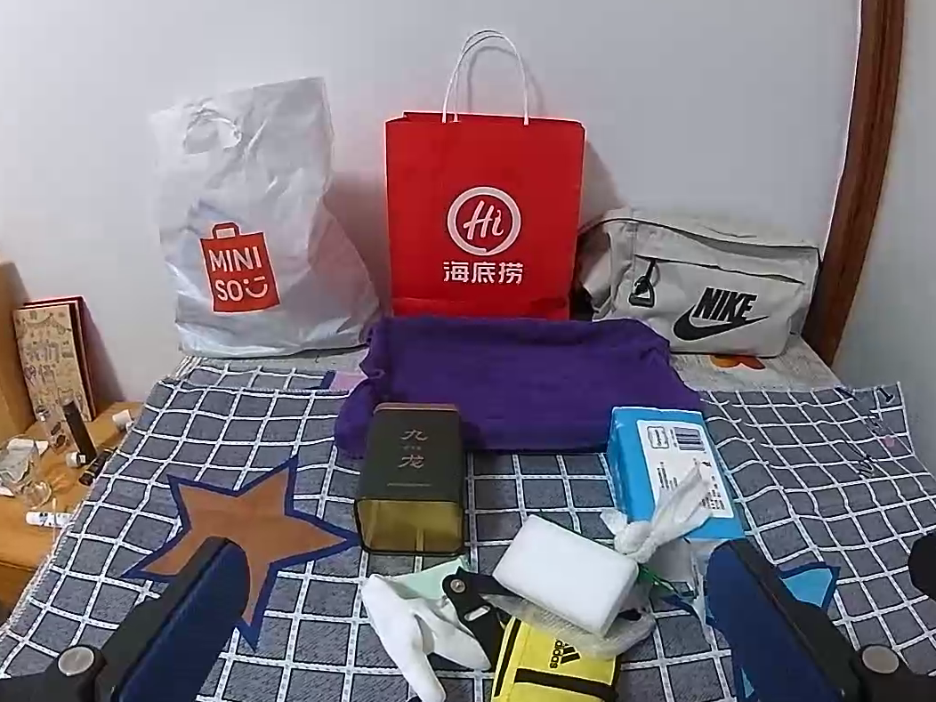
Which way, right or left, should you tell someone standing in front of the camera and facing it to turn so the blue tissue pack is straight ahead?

left

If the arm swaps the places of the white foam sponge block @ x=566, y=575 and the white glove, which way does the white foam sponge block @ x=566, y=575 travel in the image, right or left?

left

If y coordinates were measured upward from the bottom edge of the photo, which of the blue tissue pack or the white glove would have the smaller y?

the white glove

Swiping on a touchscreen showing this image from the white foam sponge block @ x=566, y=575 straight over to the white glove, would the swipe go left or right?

left

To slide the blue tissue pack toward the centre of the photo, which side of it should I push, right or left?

right

